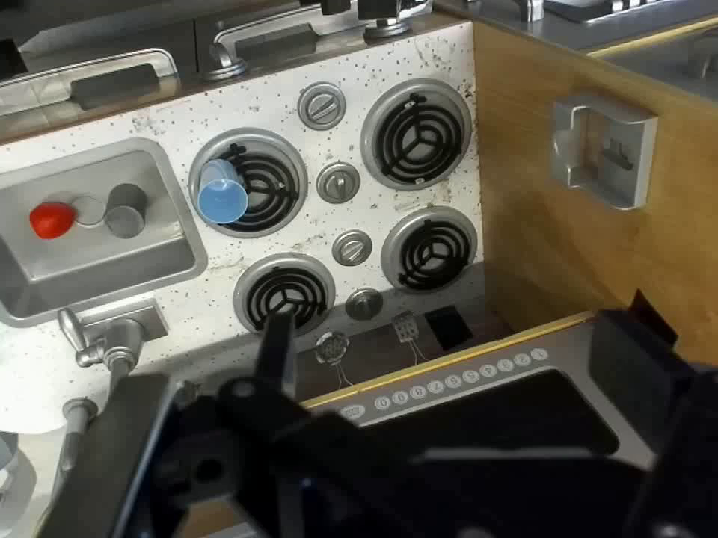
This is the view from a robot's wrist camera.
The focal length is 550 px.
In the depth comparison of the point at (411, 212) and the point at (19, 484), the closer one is the point at (411, 212).
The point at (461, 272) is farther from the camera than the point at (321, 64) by 0.190 m.
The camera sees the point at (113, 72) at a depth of 0.634 m.
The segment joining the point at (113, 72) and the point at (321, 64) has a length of 0.255 m.
